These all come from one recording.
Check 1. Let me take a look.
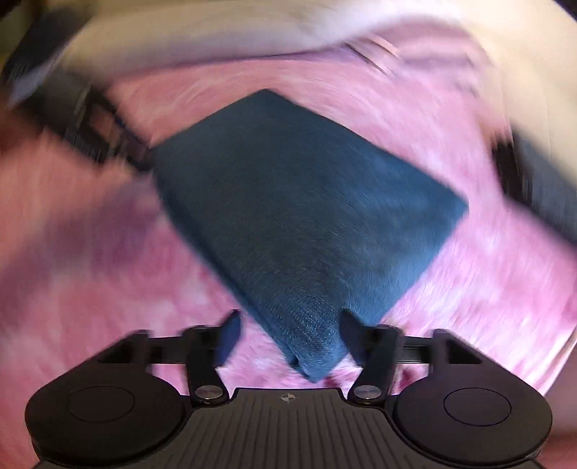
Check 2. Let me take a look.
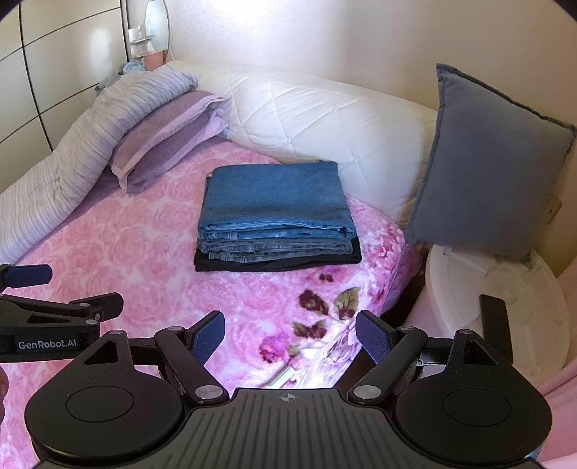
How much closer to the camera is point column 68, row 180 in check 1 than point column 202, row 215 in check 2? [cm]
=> 22.7
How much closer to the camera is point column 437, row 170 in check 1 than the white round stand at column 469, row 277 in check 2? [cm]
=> 14.3
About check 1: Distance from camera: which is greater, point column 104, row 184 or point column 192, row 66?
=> point column 192, row 66
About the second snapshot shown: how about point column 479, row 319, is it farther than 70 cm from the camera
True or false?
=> false
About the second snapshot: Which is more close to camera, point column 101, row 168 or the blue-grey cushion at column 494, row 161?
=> blue-grey cushion at column 494, row 161
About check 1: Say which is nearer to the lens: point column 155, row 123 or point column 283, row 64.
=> point column 155, row 123
